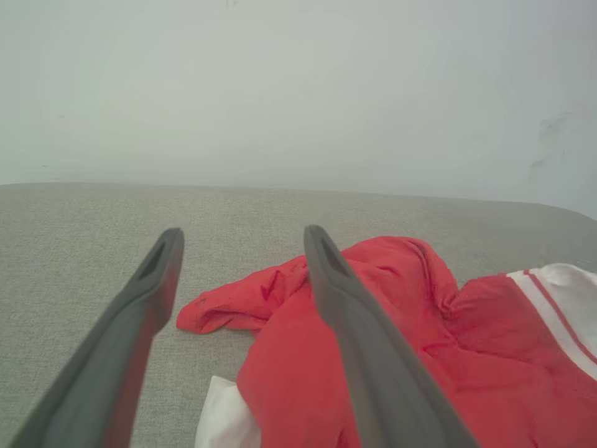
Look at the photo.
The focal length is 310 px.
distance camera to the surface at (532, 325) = 24.7 cm
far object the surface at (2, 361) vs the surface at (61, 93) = the surface at (61, 93)
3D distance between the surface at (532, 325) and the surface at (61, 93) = 71.4 cm
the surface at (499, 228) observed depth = 49.2 cm
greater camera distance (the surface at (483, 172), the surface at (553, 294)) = the surface at (483, 172)
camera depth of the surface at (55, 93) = 47.6 cm
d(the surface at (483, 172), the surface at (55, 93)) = 92.1 cm
